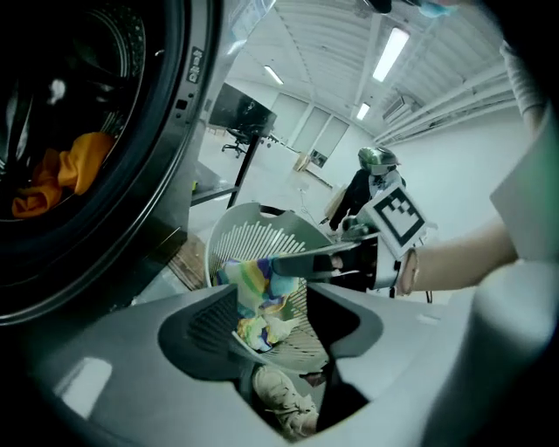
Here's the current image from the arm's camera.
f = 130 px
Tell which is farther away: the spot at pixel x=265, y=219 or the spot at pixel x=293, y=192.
the spot at pixel x=293, y=192
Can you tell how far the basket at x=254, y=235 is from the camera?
39.3 cm
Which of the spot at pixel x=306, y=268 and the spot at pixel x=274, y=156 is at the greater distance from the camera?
the spot at pixel x=274, y=156
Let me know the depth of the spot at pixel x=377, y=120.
275.5 cm
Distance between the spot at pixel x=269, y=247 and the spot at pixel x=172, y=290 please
35.0 cm
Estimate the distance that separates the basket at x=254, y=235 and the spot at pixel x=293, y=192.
220.3 cm
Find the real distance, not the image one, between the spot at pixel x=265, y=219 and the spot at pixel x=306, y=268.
25.5 cm
